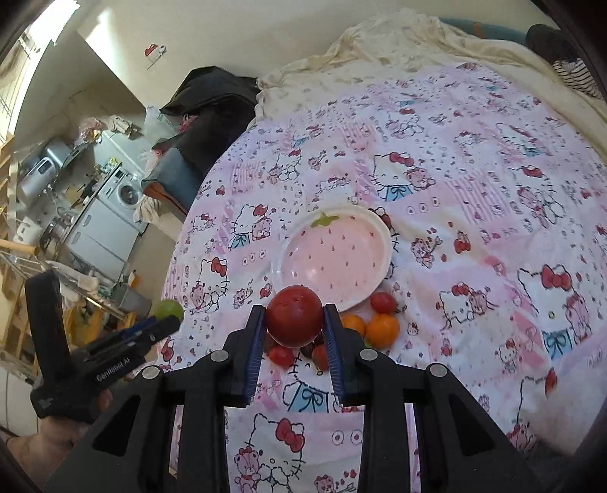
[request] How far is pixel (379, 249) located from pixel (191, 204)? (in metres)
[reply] 0.562 metres
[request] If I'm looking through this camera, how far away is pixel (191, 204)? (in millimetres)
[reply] 655 millimetres
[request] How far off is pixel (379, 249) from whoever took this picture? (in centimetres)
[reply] 33.8 centimetres
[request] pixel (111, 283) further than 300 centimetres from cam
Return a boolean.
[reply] false
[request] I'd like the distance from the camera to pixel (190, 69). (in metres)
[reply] 1.112 metres
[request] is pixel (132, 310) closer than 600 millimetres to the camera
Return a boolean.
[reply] false
